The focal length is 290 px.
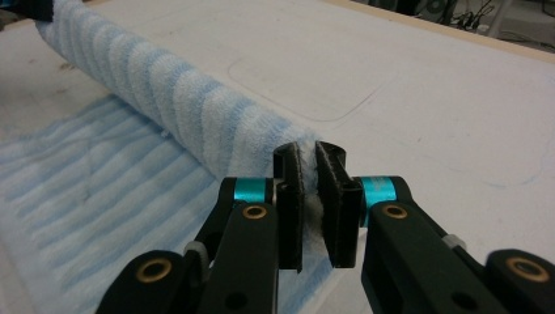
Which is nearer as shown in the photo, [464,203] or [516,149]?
[464,203]

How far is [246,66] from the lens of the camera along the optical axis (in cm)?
30.7

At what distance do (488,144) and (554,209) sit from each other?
59mm

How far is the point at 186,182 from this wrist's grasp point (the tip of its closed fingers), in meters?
0.11

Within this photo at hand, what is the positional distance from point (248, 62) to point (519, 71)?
275 mm

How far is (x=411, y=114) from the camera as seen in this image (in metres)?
0.24

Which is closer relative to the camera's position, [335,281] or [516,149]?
[335,281]

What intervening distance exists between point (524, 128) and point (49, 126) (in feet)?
1.31

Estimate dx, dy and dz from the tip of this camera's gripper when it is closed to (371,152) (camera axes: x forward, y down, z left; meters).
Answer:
(0.102, -0.010, -0.062)

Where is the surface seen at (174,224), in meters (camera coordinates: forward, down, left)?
(0.177, 0.042, 0.064)

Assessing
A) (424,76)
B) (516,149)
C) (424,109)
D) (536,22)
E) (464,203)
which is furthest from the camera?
(536,22)

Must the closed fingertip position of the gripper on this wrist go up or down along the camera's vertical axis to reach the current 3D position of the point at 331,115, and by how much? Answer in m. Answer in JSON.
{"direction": "up", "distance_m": 0.042}

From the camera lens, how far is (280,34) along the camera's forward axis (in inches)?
13.98

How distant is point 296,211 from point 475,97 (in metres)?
0.26

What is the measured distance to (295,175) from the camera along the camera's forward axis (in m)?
0.08

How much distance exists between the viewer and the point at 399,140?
222mm

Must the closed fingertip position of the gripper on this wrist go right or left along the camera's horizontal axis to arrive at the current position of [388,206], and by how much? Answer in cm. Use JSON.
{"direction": "right", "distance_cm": 1.8}

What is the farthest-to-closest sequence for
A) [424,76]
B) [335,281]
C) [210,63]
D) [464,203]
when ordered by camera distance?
[210,63]
[424,76]
[464,203]
[335,281]

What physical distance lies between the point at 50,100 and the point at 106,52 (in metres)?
0.14

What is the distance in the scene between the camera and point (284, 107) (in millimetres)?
254

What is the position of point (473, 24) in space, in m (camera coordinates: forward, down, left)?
(1.726, -0.811, -1.199)

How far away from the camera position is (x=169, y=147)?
0.733 feet

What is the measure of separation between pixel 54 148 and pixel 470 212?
1.013 ft

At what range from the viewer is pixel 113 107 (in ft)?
0.86

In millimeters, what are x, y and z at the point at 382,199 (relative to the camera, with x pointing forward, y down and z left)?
(78, 12, -29)

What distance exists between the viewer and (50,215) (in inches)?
7.29

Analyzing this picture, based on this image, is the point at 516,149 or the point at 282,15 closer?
the point at 516,149
